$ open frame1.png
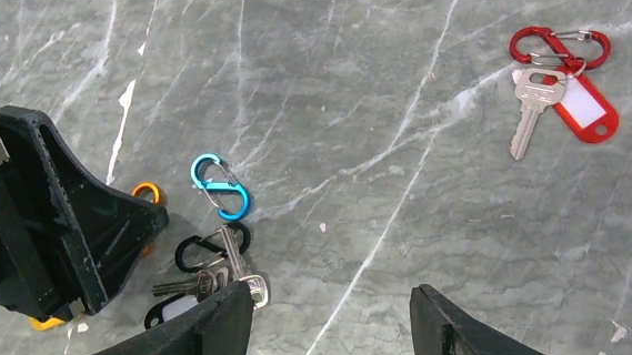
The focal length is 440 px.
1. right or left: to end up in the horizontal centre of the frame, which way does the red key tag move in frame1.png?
Left.
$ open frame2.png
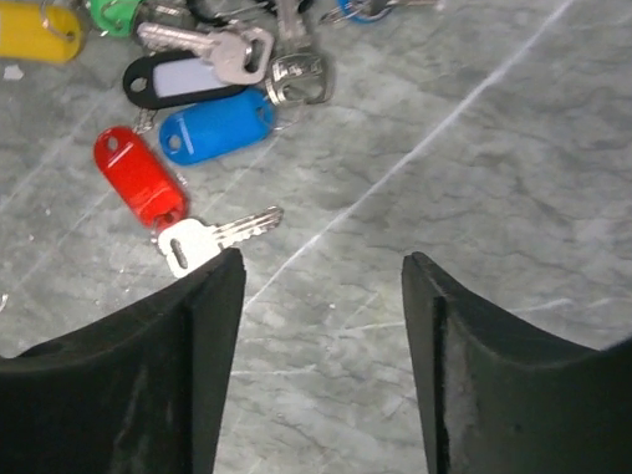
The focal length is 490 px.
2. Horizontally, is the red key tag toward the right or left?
Left.
